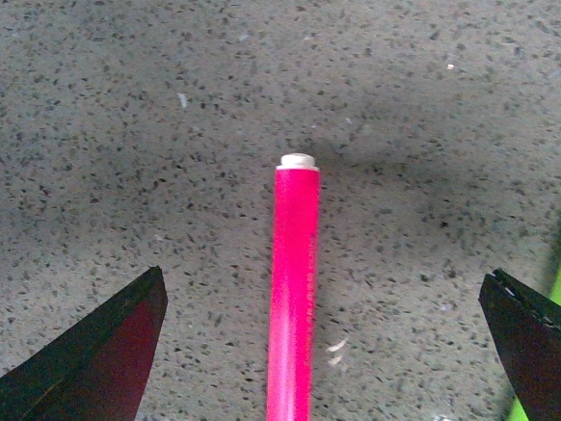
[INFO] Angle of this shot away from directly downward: 4 deg
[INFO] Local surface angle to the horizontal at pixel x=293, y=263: 5 deg
